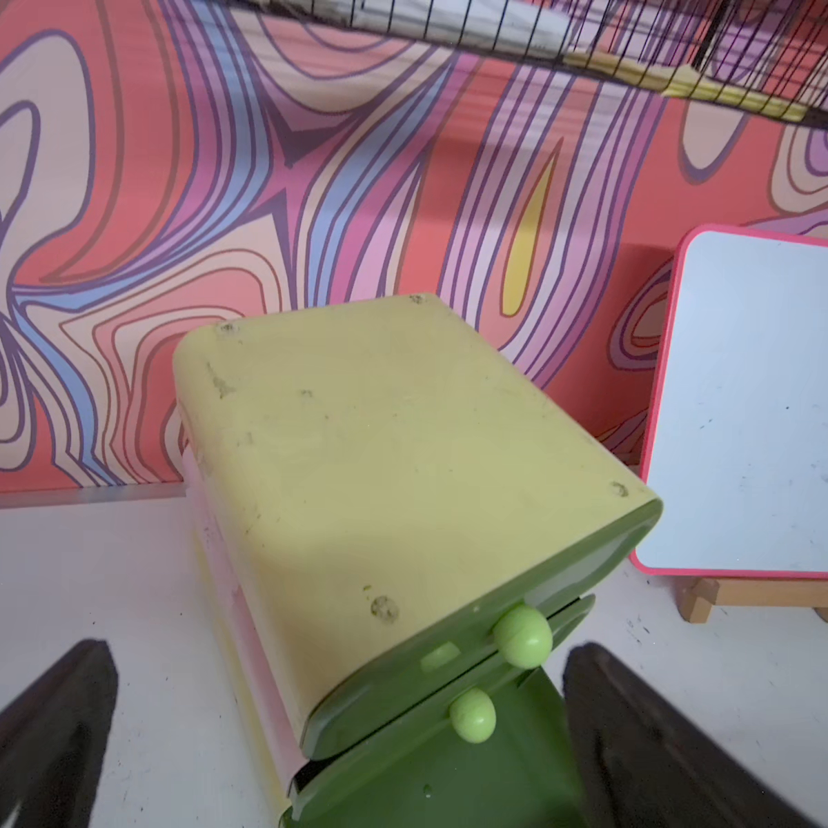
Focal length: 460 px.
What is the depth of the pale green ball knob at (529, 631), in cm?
18.6
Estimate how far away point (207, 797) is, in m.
0.292
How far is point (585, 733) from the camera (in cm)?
9.0
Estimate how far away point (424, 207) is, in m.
0.387
